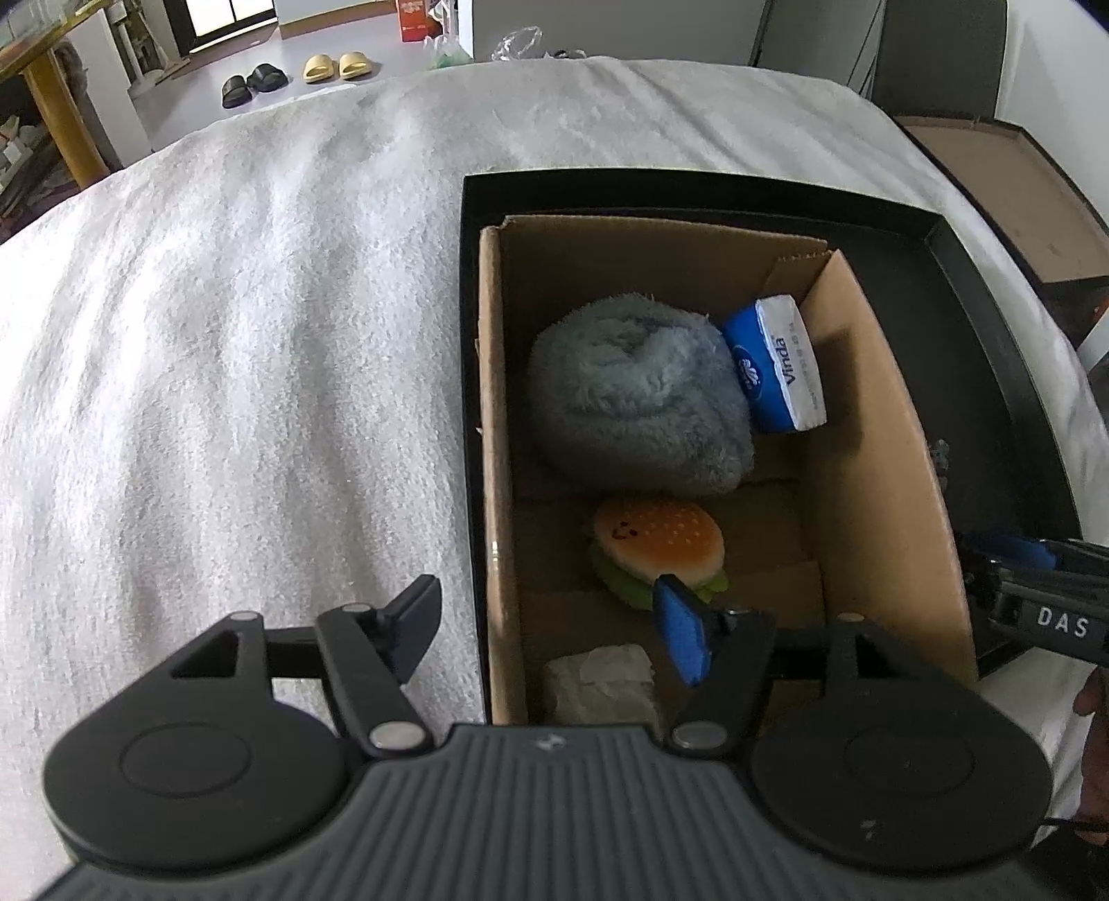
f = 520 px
Q1. With respect to the image's vertical axis, is the cardboard box located at (837, 524) displaced down or up from the black tray located at (961, 361)?
A1. down

Q2. Does moving the grey fluffy towel located at (633, 386) to where the black tray located at (961, 361) is mean moving it farther from the camera or closer to the camera?
A2. farther

Q3. Would a robot that picked up the black tray located at (961, 361) and carried it to the burger-like plush need to move it farther from the camera or closer to the camera?
A3. closer

